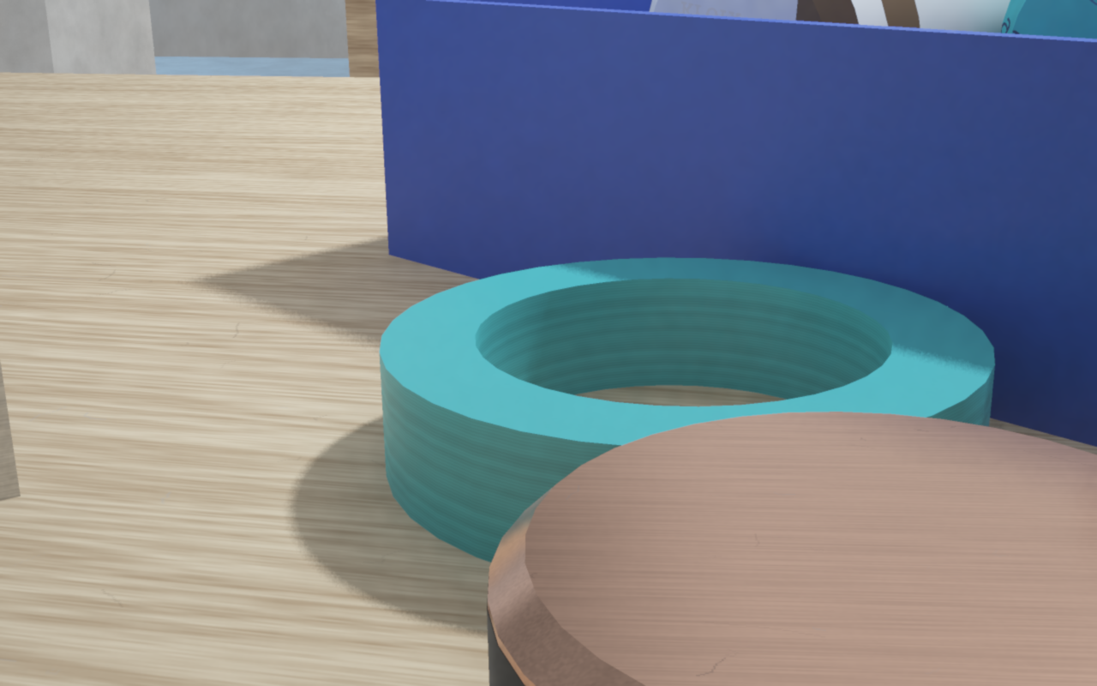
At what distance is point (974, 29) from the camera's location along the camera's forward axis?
0.366 m

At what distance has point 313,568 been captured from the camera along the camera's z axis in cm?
21.5

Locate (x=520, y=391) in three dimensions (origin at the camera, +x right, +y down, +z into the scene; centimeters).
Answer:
(-0.5, 0.8, 22.1)

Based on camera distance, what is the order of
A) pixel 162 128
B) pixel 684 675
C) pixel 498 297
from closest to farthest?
pixel 684 675 → pixel 498 297 → pixel 162 128

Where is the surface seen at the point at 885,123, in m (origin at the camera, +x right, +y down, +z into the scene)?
(0.068, -0.045, 0.273)

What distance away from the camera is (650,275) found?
0.287m

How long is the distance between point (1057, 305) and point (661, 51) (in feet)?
0.354

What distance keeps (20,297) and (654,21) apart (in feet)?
0.613

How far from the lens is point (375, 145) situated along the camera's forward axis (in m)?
0.588

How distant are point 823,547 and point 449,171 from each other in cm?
25.0

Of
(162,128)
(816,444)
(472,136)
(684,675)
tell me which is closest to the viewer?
(684,675)

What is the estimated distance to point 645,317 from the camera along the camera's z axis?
288 mm

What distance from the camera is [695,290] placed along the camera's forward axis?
0.285 metres

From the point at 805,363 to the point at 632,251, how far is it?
6.9cm

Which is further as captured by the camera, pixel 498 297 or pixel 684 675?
pixel 498 297

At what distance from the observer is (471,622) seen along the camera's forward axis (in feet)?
0.648

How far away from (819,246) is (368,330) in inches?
4.43

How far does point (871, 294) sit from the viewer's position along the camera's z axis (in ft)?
0.891

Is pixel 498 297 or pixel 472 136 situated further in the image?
pixel 472 136

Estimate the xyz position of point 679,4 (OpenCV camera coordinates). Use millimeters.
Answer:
(35, -90, 359)

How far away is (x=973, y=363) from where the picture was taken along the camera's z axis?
9.09 inches

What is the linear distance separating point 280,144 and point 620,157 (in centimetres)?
30.1

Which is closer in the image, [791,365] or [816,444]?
[816,444]
